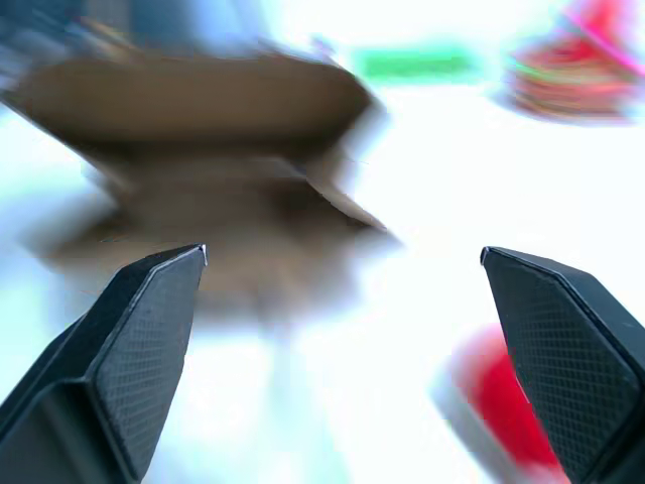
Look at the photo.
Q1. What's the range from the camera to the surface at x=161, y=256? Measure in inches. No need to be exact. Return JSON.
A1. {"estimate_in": 3}

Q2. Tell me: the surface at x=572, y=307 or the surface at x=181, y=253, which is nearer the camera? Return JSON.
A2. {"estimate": "surface at x=572, y=307"}

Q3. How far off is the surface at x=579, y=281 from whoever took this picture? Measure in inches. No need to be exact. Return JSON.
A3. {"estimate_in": 3}

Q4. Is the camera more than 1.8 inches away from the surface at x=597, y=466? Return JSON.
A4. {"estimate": true}

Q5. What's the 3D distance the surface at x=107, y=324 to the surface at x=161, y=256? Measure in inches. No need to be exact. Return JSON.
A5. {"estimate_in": 1}

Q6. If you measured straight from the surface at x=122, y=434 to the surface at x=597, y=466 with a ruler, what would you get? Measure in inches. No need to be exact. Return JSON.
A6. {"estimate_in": 3}

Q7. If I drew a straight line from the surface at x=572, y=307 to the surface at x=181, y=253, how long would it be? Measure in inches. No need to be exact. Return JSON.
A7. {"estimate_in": 3}

